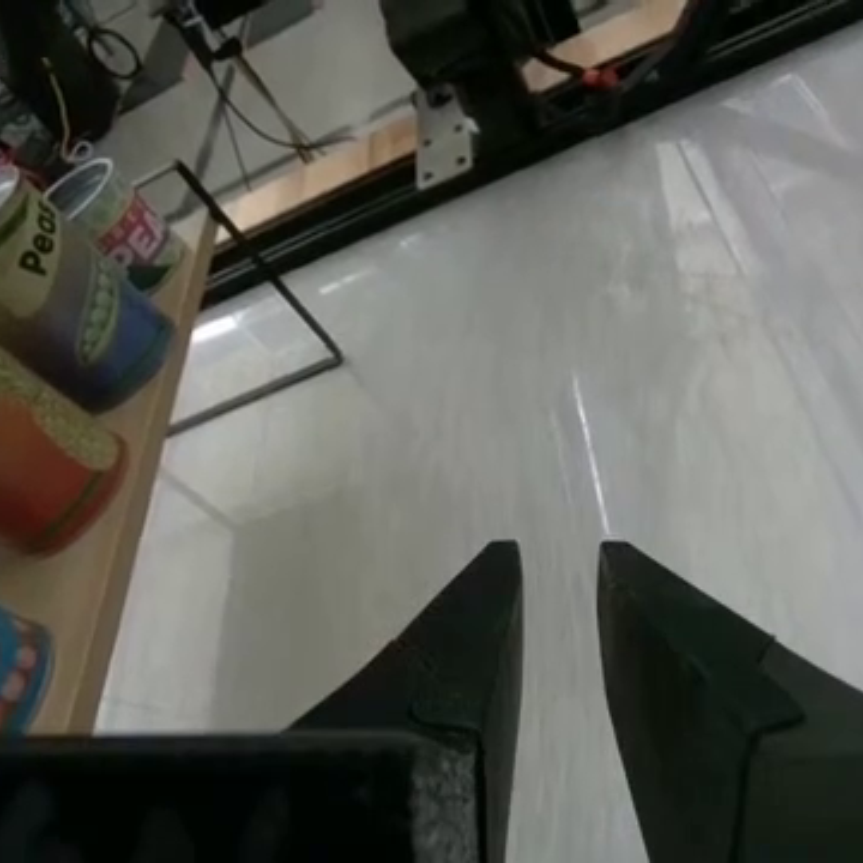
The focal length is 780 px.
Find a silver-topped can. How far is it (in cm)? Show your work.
Position in the image: (94, 200)
Edge pixels: (69, 170), (171, 271)
Apparent span = √((171 − 69)² + (271 − 170)²) = 144 px
True span ≈ 7.2 cm
Distance from the camera = focal length × true span / apparent span = 780 × 7.2 / 144 = 39.0 cm
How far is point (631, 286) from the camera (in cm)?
49.0
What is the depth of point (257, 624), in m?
0.456
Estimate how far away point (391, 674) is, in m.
0.067
